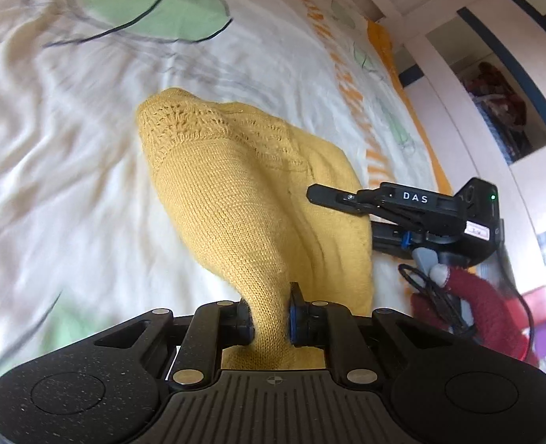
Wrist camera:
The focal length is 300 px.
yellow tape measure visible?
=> No
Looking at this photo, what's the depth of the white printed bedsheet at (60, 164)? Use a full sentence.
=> The white printed bedsheet at (60, 164) lies at roughly 132 mm from the camera.
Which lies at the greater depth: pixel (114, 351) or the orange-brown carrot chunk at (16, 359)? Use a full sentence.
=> I can't spot any orange-brown carrot chunk.
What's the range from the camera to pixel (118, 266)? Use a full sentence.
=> The z-distance from the camera to pixel (118, 266) is 137 mm.
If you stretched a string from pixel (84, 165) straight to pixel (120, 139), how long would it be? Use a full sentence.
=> Between pixel (84, 165) and pixel (120, 139), the distance is 33 mm.
